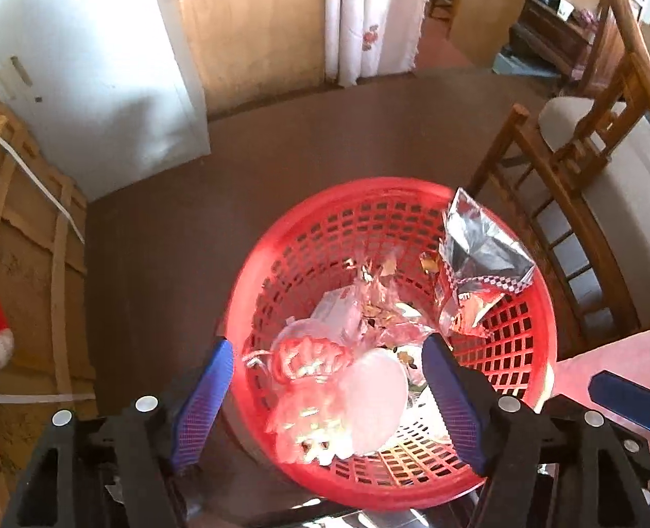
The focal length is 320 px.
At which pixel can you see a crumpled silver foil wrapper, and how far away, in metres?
[482,243], 0.167 metres

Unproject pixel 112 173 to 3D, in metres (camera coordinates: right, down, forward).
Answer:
(-0.668, -0.281, 0.804)

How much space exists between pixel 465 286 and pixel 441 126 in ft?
3.608

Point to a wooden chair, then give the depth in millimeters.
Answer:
(585, 176), 347 millimeters

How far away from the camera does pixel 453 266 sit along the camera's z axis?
0.528 feet

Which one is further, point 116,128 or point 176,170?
point 176,170

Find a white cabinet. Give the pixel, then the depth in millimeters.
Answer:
(96, 58), 471 millimeters

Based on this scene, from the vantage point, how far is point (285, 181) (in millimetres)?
900

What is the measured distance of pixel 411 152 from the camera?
3.269 ft

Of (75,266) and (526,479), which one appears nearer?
(526,479)

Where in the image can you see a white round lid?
[374,403]

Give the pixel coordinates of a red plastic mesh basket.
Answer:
(379, 190)

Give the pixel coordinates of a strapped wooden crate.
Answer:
(19,264)

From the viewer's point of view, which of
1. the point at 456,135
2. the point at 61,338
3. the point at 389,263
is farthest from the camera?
the point at 456,135

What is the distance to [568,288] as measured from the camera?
44.6 centimetres

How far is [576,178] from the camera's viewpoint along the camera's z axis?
364 mm

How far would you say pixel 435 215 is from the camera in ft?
0.718

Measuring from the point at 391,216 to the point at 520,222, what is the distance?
1.482 ft

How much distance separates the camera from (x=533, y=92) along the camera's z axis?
120.4 centimetres

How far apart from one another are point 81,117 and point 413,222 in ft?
2.842

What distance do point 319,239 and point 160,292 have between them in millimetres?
675

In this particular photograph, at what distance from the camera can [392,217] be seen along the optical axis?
8.98 inches

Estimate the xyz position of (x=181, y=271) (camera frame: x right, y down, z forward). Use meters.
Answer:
(-0.374, 0.021, 0.765)
